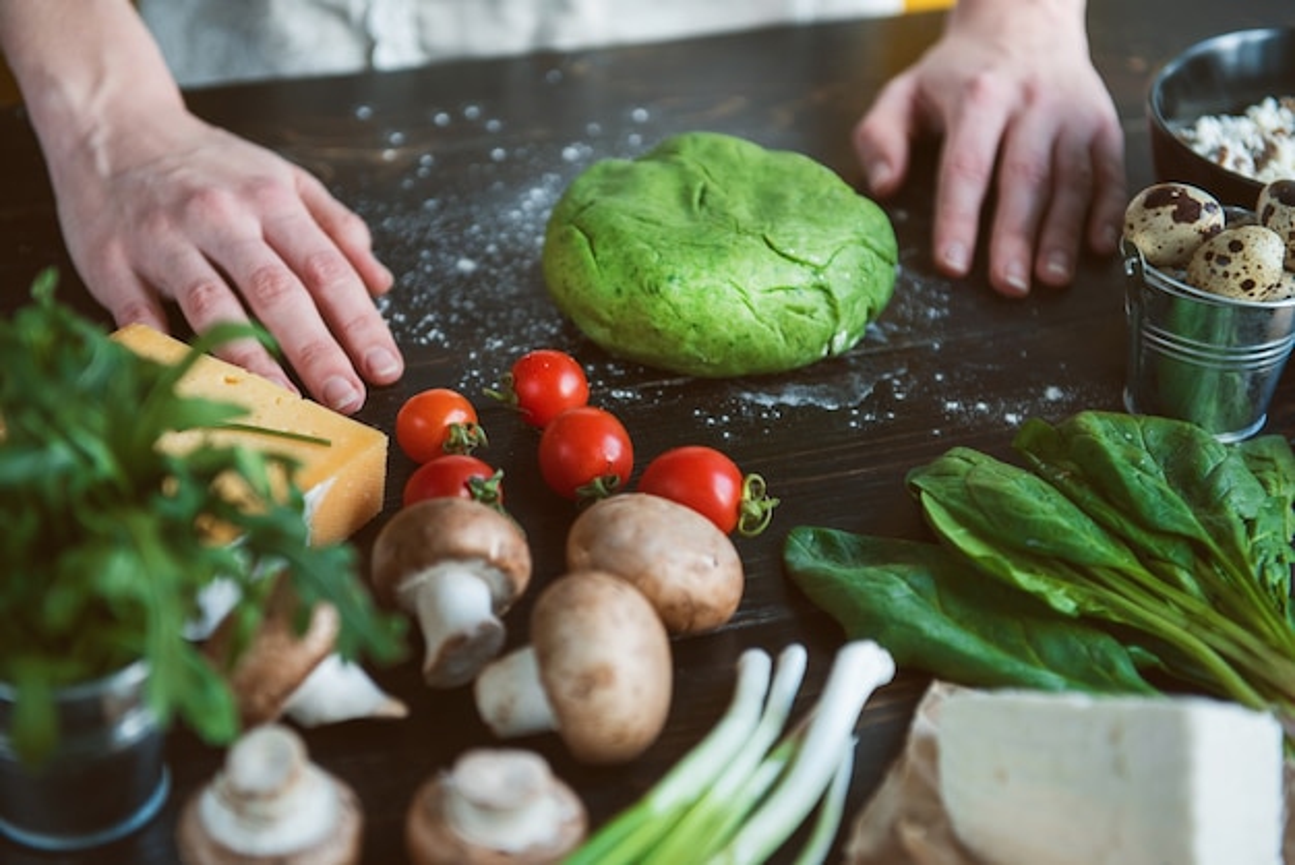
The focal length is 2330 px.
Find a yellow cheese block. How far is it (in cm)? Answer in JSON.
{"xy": [282, 410], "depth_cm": 72.5}
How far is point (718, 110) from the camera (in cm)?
97.6
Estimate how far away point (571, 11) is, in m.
1.007
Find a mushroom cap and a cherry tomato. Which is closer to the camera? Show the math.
Mushroom cap: pixel (603, 665), depth ≈ 61.9 cm
Cherry tomato: pixel (710, 489), depth ≈ 72.2 cm
Depths: 61.9 < 72.2
Closer to the camera: mushroom cap
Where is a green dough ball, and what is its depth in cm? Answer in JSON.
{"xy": [718, 257], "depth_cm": 79.3}
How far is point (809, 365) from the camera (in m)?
0.817
